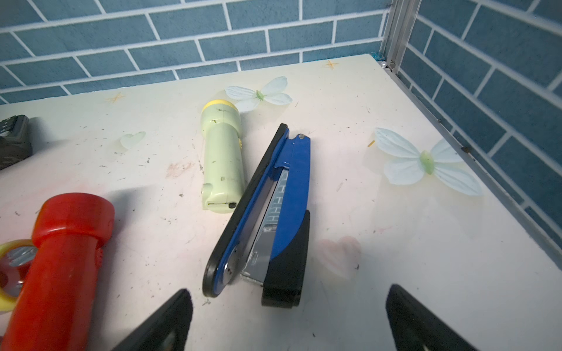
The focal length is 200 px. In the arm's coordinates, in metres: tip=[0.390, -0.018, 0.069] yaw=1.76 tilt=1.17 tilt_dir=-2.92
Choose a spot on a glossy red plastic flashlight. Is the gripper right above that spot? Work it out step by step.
Glossy red plastic flashlight: at (51, 315)
Going straight down, the gripper lands at: (290, 315)
Error right in the image: about -0.138 m
Error up in the image: about -0.005 m
Image right, in the arm's axes = (cos(yaw), sin(yaw)) = (cos(1.76), sin(1.76)) = (-0.188, 0.982)
Image up, in the arm's axes = (-sin(yaw), cos(yaw)) = (-0.982, -0.188)
Move = error right * image right + error up * image up = -0.138 * (-0.188, 0.982) + (-0.005) * (-0.982, -0.188) = (0.031, -0.135) m
Goal = tip + move = (0.390, -0.018) + (0.031, -0.135) = (0.421, -0.153) m
Distance to move = sqrt(0.031^2 + (-0.135)^2) = 0.139 m
Lined up (within 0.02 m)? 0.139 >= 0.02, so no
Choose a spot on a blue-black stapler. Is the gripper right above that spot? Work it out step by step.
Blue-black stapler: at (268, 260)
Going straight down, the gripper lands at: (290, 315)
Error right in the image: about -0.013 m
Error up in the image: about 0.025 m
Image right, in the arm's axes = (cos(yaw), sin(yaw)) = (cos(1.76), sin(1.76)) = (-0.188, 0.982)
Image up, in the arm's axes = (-sin(yaw), cos(yaw)) = (-0.982, -0.188)
Move = error right * image right + error up * image up = -0.013 * (-0.188, 0.982) + 0.025 * (-0.982, -0.188) = (-0.022, -0.017) m
Goal = tip + move = (0.390, -0.018) + (-0.022, -0.017) = (0.368, -0.035) m
Distance to move = sqrt((-0.022)^2 + (-0.017)^2) = 0.028 m
Lined up (within 0.02 m)? 0.028 >= 0.02, so no
